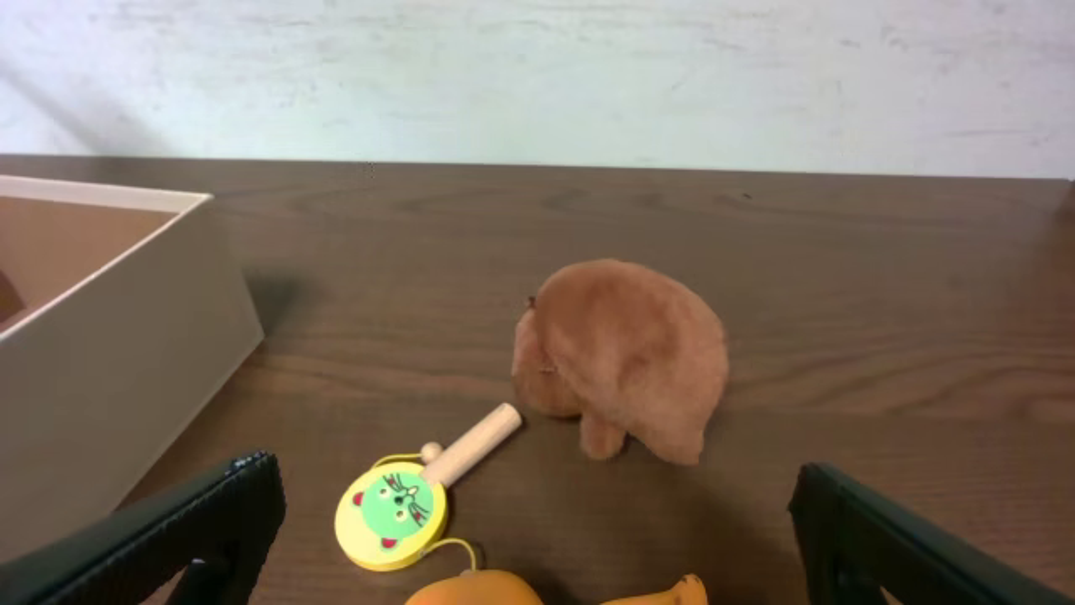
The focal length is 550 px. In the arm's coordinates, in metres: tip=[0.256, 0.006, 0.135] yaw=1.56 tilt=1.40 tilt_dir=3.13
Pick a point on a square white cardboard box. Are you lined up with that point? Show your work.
Square white cardboard box: at (116, 352)
Spot straight below the gripper: below the picture
Offset right in the picture ≈ -0.192 m
Offset up in the picture ≈ 0.130 m
Picture right, in the arm's axes = (cos(yaw), sin(yaw)) = (cos(1.56), sin(1.56)) = (0.011, 1.000)
Picture up, in the arm's axes = (-sin(yaw), cos(yaw)) = (-1.000, 0.011)
Move = offset right · picture right + offset up · picture up = -0.192 · (0.011, 1.000) + 0.130 · (-1.000, 0.011) = (-0.132, -0.191) m
Target = tip + move = (0.256, 0.006) + (-0.132, -0.191) = (0.124, -0.185) m
Length of the move = √((-0.132)² + (-0.191)²) = 0.232 m
Lined up (within 0.02 m)? 0.232 ≥ 0.02, so no
